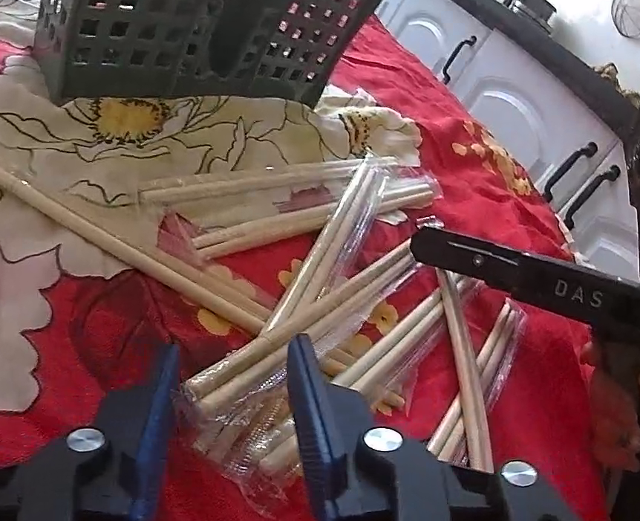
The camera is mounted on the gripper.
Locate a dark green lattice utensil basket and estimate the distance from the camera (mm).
(197, 19), 187 millimeters
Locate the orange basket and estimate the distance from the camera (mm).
I'd need a view that shows the orange basket, and this one doesn't.
